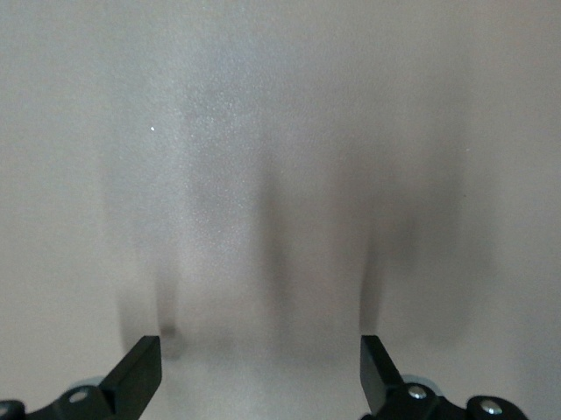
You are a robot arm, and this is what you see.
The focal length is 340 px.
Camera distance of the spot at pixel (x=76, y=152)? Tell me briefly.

Approximately 14.3 centimetres.

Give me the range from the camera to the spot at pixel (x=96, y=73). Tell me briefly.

Roughly 13.8 centimetres.

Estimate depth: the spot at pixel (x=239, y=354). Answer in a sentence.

I'd say 15.5 centimetres.

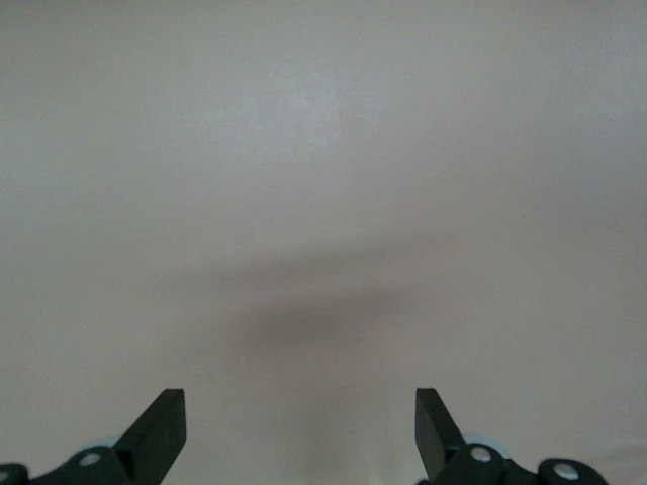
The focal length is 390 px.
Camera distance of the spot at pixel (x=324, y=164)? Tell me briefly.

Approximately 53.8 centimetres.

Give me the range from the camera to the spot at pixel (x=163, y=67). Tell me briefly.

Roughly 51.3 centimetres.

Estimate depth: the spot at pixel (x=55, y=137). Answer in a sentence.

I'd say 52.6 centimetres.

